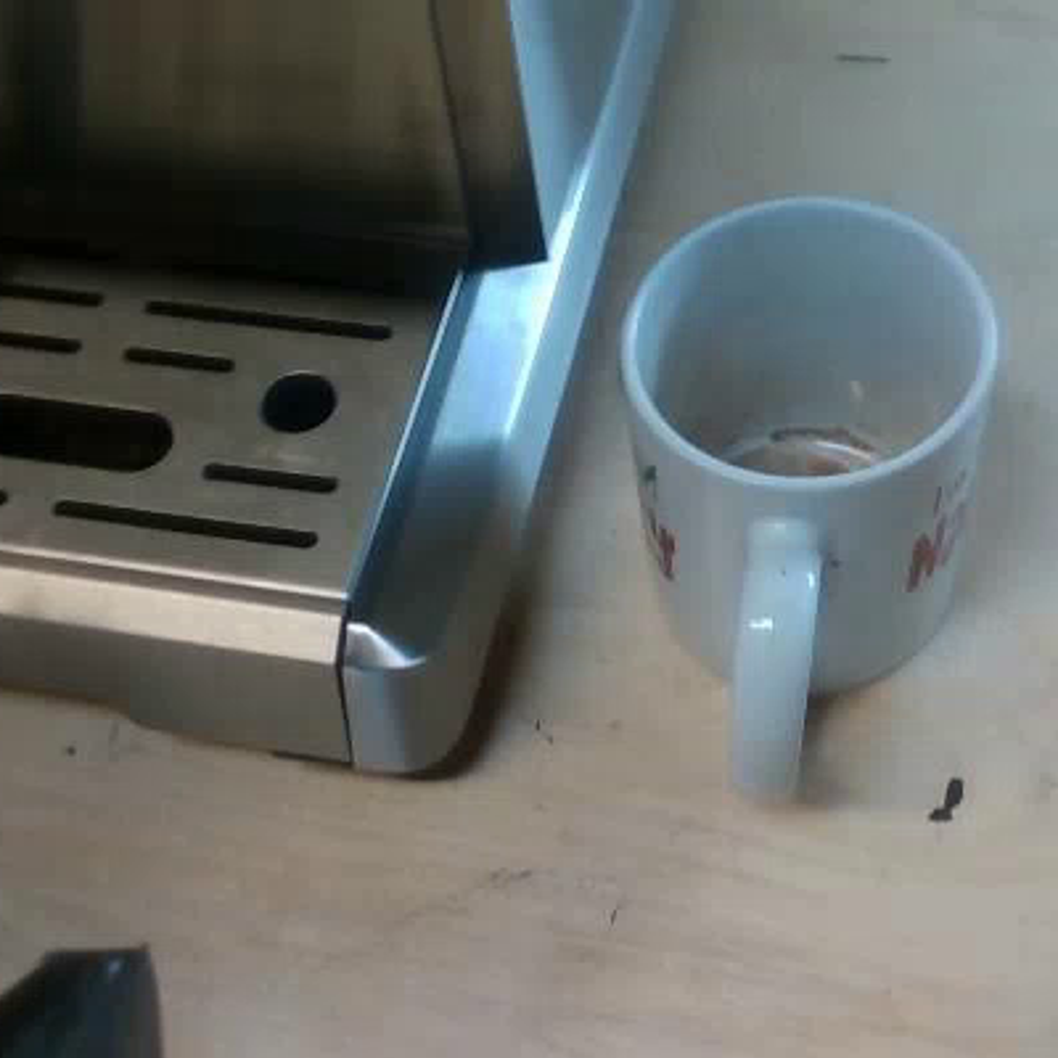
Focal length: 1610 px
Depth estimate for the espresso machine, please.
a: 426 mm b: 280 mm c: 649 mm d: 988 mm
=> a
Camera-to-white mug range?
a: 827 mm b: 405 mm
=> b
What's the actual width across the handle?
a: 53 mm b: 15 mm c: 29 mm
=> b
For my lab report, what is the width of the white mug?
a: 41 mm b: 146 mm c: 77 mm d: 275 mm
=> c
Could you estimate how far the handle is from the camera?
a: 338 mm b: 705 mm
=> a
